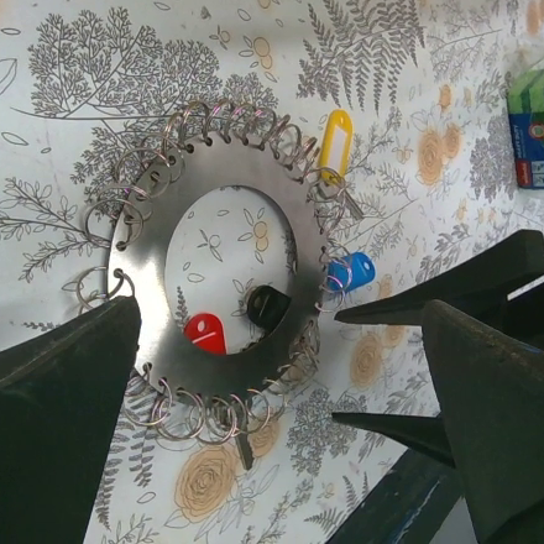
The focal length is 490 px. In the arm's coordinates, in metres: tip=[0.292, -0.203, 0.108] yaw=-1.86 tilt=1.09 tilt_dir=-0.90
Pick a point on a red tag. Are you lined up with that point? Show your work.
Red tag: at (203, 330)
Going straight down, the gripper lands at: (129, 284)
Gap right in the image ≈ 0.040 m
Gap up in the image ≈ -0.027 m
Image right, in the arm's axes = (cos(yaw), sin(yaw)) = (cos(-1.86), sin(-1.86)) = (-0.285, -0.958)
Image up, in the arm's axes = (-sin(yaw), cos(yaw)) = (0.958, -0.285)
Move = gap right × image right + gap up × image up = 0.040 × (-0.285, -0.958) + (-0.027) × (0.958, -0.285) = (-0.037, -0.031) m
Target = tip + move = (0.292, -0.203) + (-0.037, -0.031) = (0.255, -0.234) m
Distance to move = √((-0.037)² + (-0.031)²) = 0.048 m
Lined up (within 0.02 m)? 0.048 ≥ 0.02, so no
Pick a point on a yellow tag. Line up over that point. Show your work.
Yellow tag: at (338, 136)
Going straight down, the gripper lands at: (129, 284)
Gap right in the image ≈ 0.141 m
Gap up in the image ≈ 0.081 m
Image right, in the arm's axes = (cos(yaw), sin(yaw)) = (cos(-1.86), sin(-1.86)) = (-0.285, -0.958)
Image up, in the arm's axes = (-sin(yaw), cos(yaw)) = (0.958, -0.285)
Move = gap right × image right + gap up × image up = 0.141 × (-0.285, -0.958) + 0.081 × (0.958, -0.285) = (0.037, -0.158) m
Target = tip + move = (0.292, -0.203) + (0.037, -0.158) = (0.329, -0.361) m
Distance to move = √(0.037² + (-0.158)²) = 0.162 m
Already lined up (within 0.02 m)? 0.162 ≥ 0.02, so no
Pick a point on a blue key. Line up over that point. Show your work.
Blue key: at (362, 271)
Going straight down, the gripper lands at: (129, 284)
Gap right in the image ≈ 0.161 m
Gap up in the image ≈ -0.004 m
Image right, in the arm's axes = (cos(yaw), sin(yaw)) = (cos(-1.86), sin(-1.86)) = (-0.285, -0.958)
Image up, in the arm's axes = (-sin(yaw), cos(yaw)) = (0.958, -0.285)
Move = gap right × image right + gap up × image up = 0.161 × (-0.285, -0.958) + (-0.004) × (0.958, -0.285) = (-0.050, -0.153) m
Target = tip + move = (0.292, -0.203) + (-0.050, -0.153) = (0.242, -0.356) m
Distance to move = √((-0.050)² + (-0.153)²) = 0.161 m
Already lined up (within 0.02 m)? 0.161 ≥ 0.02, so no
